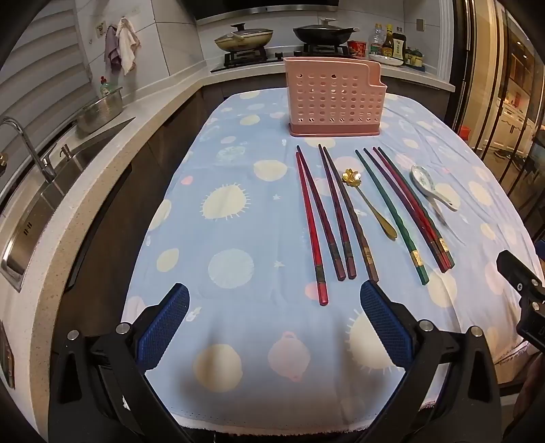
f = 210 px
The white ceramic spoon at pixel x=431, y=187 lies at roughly 10 in from the camera.
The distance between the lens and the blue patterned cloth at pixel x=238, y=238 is 9 in.
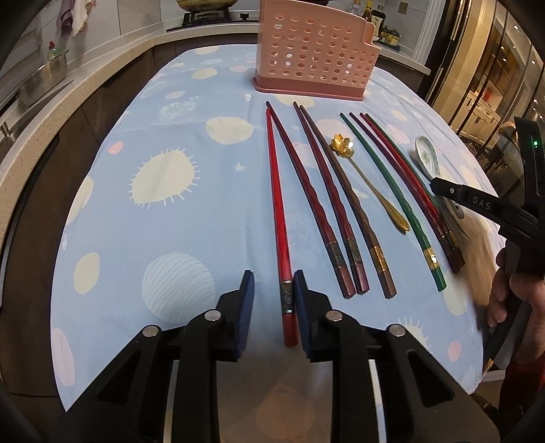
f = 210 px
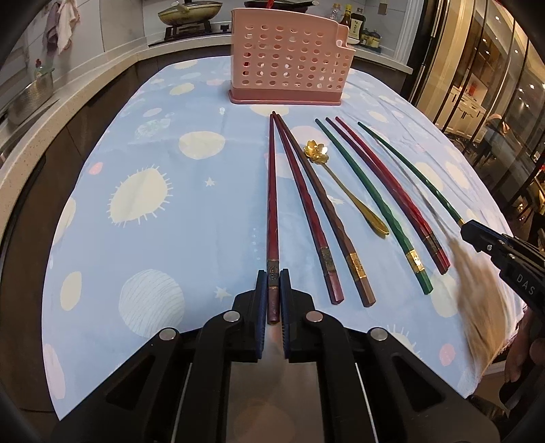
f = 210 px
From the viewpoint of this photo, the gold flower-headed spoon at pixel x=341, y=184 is 7 in away.
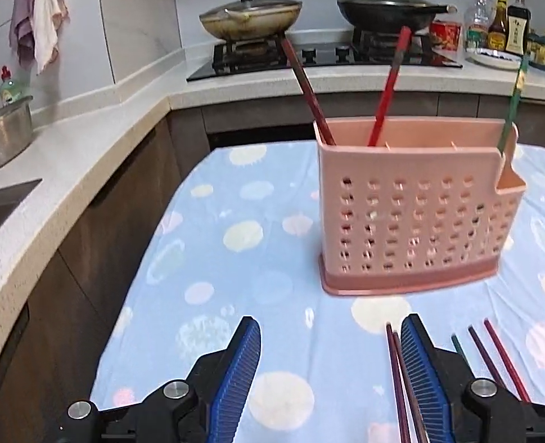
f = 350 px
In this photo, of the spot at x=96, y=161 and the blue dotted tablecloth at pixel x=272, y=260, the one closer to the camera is the blue dotted tablecloth at pixel x=272, y=260.
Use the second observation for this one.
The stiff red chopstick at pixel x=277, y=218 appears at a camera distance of 6 in.
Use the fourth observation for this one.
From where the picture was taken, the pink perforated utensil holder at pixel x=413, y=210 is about 10 in away.
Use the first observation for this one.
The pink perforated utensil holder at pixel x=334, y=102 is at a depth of 12 in.
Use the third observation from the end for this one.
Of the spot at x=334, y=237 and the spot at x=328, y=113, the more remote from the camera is the spot at x=328, y=113.
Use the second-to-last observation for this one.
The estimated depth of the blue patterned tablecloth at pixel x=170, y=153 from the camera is 8 in.
